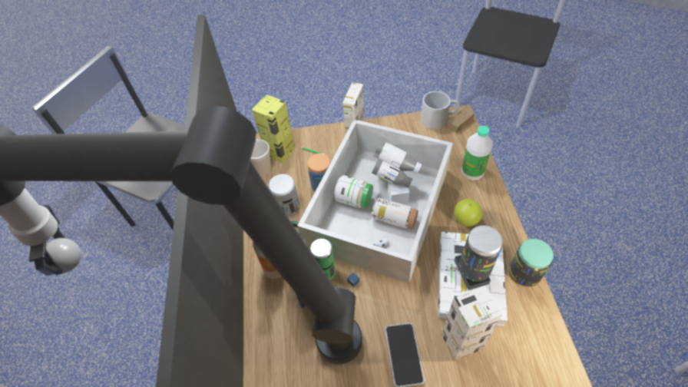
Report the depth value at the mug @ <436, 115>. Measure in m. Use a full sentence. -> The mug @ <436, 115> is at a depth of 1.45 meters.
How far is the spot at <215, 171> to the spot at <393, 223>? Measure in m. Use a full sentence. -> The actual distance between the spot at <215, 171> and the spot at <393, 223> is close to 0.79 meters.
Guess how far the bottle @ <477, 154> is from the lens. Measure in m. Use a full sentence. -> As far as I can tell, the bottle @ <477, 154> is 1.28 meters from the camera.
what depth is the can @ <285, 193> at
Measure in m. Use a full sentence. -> The can @ <285, 193> appears at a camera distance of 1.24 meters.
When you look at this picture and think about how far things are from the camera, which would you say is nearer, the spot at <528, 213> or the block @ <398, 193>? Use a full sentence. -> Looking at the spot at <528, 213> and the block @ <398, 193>, what sits nearer the lens is the block @ <398, 193>.
